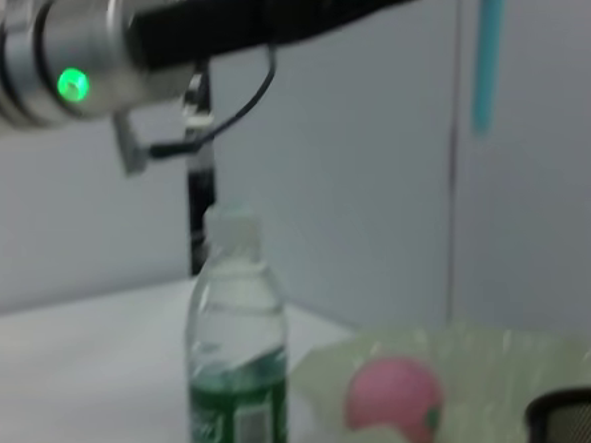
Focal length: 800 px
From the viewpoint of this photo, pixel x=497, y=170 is 60.6 centimetres away.
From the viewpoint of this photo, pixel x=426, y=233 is 67.7 centimetres away.
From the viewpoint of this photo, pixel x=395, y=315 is 72.5 centimetres away.
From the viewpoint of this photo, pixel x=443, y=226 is 66.0 centimetres away.
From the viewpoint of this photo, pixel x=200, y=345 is 44.1 centimetres away.
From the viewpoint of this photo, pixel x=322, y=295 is 81.4 centimetres away.
